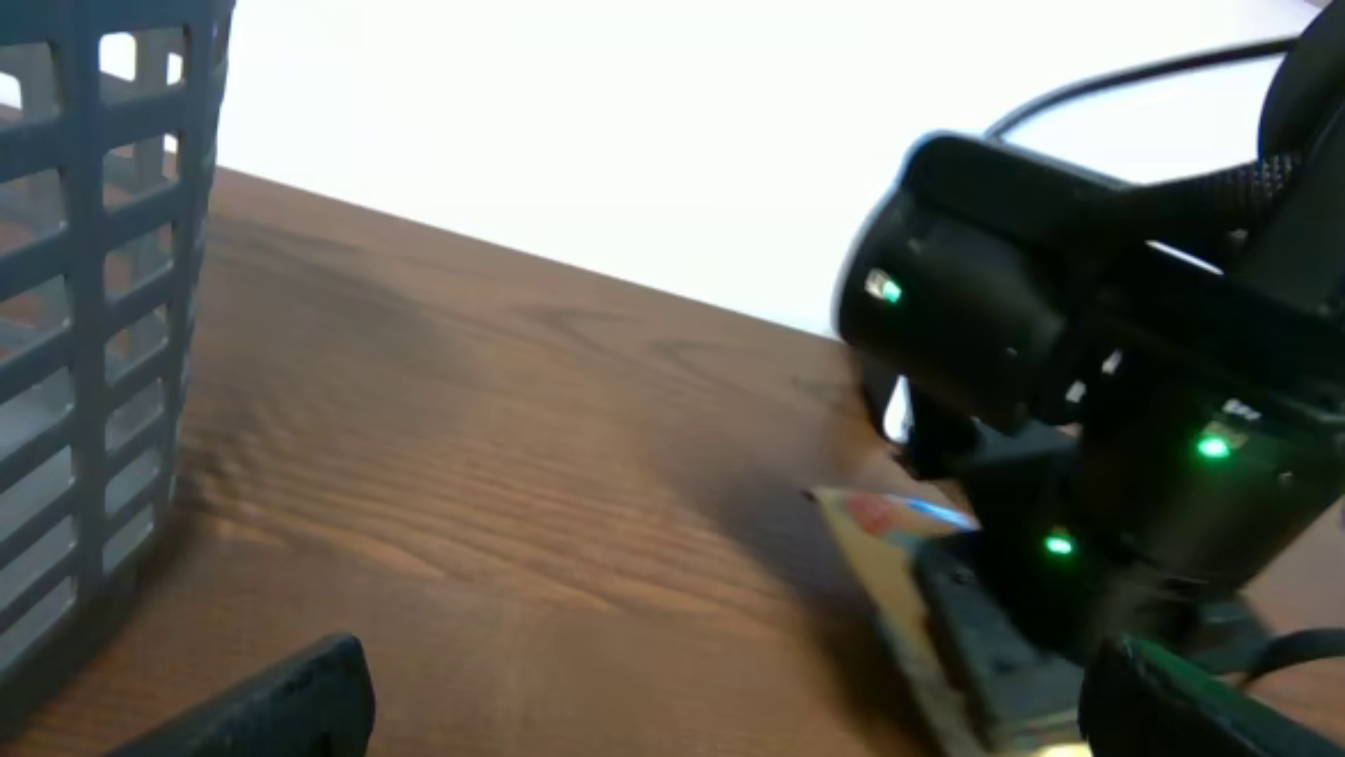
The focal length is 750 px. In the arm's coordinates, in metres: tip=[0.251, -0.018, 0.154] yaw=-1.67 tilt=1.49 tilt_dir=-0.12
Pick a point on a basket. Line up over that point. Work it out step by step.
Basket: at (136, 174)
Where the gripper would land: below the picture
Gap right in the picture ≈ -0.137 m
Gap up in the picture ≈ 0.105 m
Picture right, in the arm's axes = (cos(yaw), sin(yaw)) = (cos(-1.67), sin(-1.67)) = (-0.099, -0.995)
Picture up, in the arm's axes = (-sin(yaw), cos(yaw)) = (0.995, -0.099)
Move = gap right · picture right + gap up · picture up = -0.137 · (-0.099, -0.995) + 0.105 · (0.995, -0.099) = (0.118, 0.126) m
Goal = tip + move = (0.251, -0.018) + (0.118, 0.126) = (0.369, 0.108) m
Distance to move = √(0.118² + 0.126²) = 0.173 m
Lined up already (within 0.02 m)? 0.173 ≥ 0.02, so no
